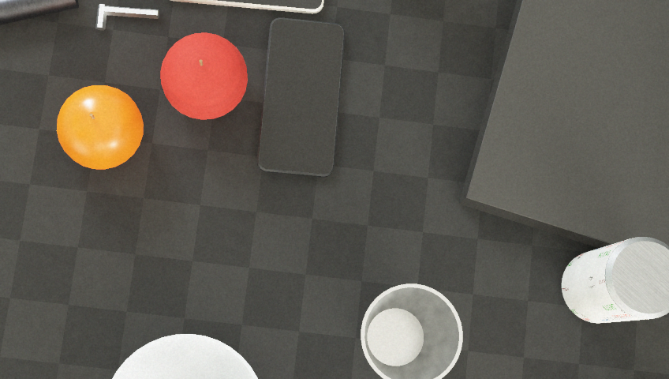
Please estimate how far the cup seen at (412, 333) lies from the hex key seen at (122, 13). Give it in cm.
39.9
What distance separates pixel (58, 225) from the camera in cm?
84.1
I need the actual distance from the can seen at (619, 282) to the phone seen at (301, 98), not the on-screen one. Give it in cm.
32.7
What depth would a depth sensor at the camera report for the hex key seen at (122, 13) in cm?
87.1
What's the camera depth reading for pixel (534, 185) in cm?
84.2
Identify the one closer to the camera: the can seen at (619, 282) or the phone seen at (301, 98).
can
From this vantage point, how far off is pixel (660, 324) in cm?
86.5
camera to the cup seen at (412, 333) distance pls
Give it in cm.
84.3
